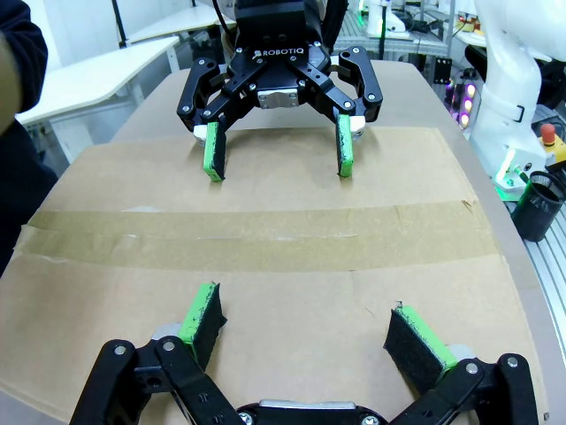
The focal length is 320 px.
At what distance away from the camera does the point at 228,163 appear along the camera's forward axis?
0.798 ft

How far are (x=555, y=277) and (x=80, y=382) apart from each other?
612 millimetres

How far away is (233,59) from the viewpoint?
233 mm

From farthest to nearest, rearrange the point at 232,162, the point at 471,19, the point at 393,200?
the point at 471,19
the point at 232,162
the point at 393,200

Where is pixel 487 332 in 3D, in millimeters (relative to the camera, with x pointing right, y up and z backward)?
(101, -57, -130)

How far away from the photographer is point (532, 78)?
404mm

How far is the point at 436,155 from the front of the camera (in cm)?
23.2

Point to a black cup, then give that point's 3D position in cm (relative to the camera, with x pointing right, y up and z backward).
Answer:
(539,206), at (42.9, 1.7, -41.9)

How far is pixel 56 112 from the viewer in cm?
73.2

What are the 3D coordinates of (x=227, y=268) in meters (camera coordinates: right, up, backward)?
(-0.031, -0.029, -0.175)

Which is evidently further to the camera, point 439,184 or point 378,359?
point 439,184

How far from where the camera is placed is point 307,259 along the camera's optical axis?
17.5 cm

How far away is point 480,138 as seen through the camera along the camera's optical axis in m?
0.53

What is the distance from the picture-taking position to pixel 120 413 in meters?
0.07

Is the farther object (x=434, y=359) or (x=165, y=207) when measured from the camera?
(x=165, y=207)

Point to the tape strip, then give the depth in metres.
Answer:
[257, 240], 0.187 metres

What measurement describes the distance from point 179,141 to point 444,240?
230 mm

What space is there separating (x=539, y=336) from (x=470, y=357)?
21.8 centimetres

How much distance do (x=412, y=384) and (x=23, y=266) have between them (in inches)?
10.27
